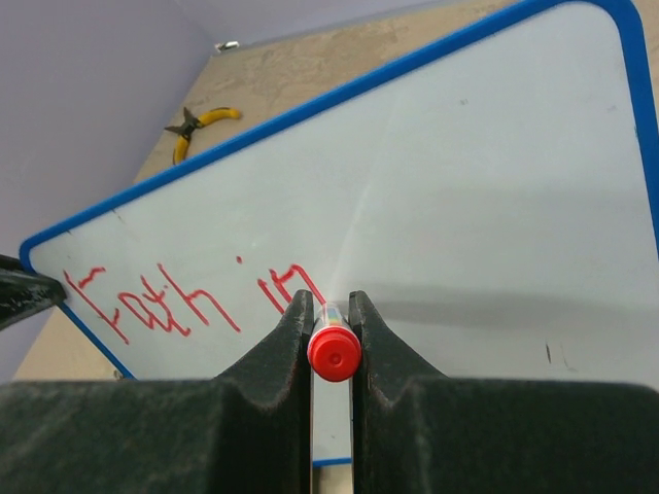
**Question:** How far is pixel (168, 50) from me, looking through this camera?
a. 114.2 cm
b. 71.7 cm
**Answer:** b

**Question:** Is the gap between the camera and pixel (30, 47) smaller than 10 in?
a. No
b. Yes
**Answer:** a

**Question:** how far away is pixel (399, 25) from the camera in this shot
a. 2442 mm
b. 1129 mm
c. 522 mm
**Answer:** c

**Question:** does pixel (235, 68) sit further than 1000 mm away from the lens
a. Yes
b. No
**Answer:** b

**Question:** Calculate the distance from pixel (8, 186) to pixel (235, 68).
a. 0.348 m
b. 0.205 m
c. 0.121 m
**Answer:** a

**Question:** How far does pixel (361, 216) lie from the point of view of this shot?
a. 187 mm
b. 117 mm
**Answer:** a

